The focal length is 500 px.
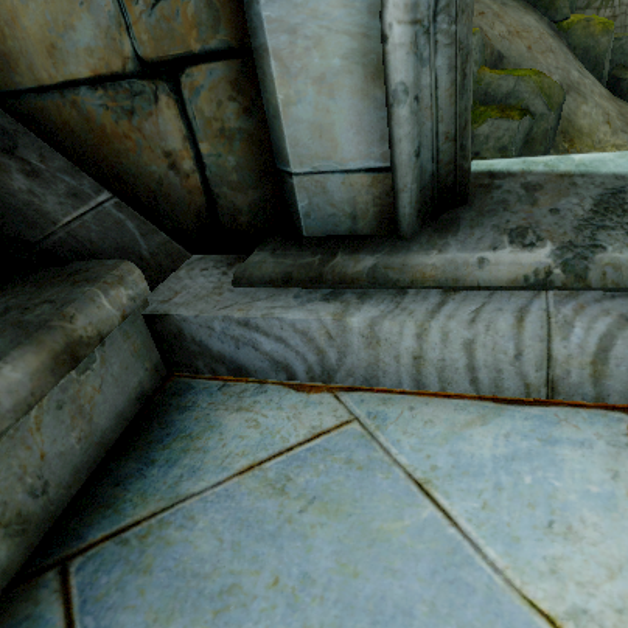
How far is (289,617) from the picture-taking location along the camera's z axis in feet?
1.89

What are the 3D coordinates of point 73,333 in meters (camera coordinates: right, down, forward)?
(-0.39, 0.04, 0.83)

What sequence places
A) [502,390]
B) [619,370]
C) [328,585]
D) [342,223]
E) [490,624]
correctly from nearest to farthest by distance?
1. [490,624]
2. [328,585]
3. [619,370]
4. [502,390]
5. [342,223]

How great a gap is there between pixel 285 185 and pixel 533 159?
2.29 feet

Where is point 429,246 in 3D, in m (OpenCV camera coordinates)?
(0.23, -0.13, 0.99)

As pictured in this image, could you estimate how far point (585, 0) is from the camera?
22374mm

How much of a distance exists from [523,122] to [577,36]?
6.17m

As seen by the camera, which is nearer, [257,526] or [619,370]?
[257,526]

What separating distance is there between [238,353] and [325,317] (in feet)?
0.71

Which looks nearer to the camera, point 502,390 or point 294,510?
point 294,510

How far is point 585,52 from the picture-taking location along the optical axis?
771 inches

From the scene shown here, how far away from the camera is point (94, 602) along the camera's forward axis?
2.11 feet

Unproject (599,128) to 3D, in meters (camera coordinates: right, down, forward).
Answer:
(9.94, -6.34, 17.56)

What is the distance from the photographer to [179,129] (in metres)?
1.16

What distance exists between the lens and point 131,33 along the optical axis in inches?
42.9

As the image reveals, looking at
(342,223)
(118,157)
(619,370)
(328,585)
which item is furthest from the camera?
(118,157)

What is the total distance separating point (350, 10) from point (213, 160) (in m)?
0.43

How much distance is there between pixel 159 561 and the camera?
0.68 metres

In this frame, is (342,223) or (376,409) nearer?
(376,409)

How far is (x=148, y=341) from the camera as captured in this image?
1.04 metres

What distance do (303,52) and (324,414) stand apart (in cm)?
65

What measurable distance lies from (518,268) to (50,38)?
1070mm

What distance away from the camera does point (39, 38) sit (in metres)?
1.16
